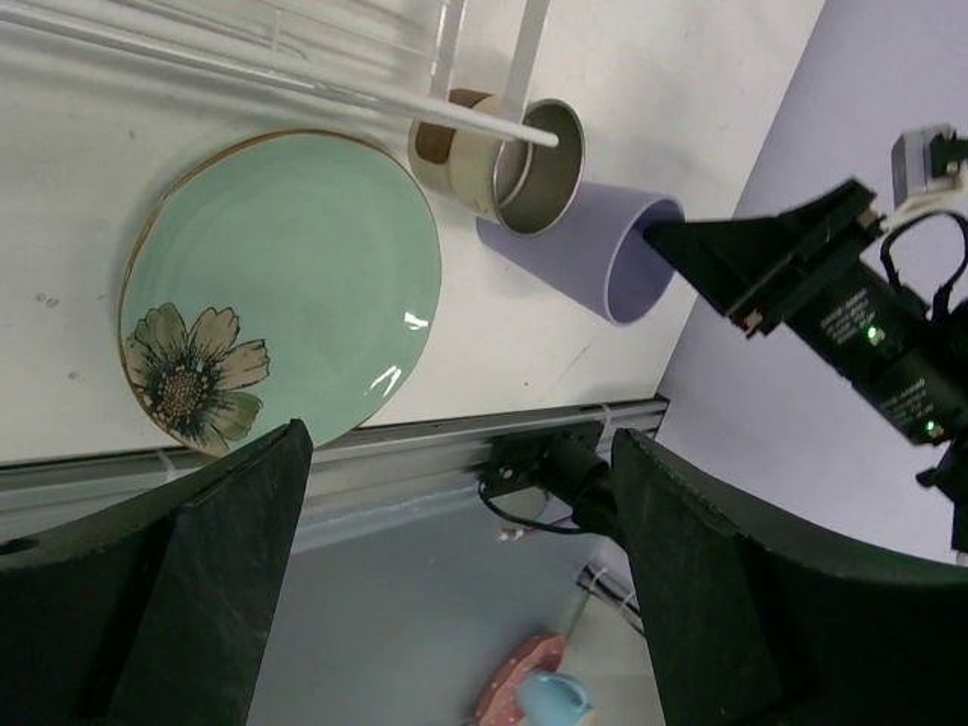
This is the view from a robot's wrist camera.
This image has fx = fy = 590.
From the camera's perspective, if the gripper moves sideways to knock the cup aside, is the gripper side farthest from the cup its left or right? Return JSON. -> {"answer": "left"}
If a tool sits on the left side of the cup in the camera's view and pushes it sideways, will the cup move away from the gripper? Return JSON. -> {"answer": "yes"}
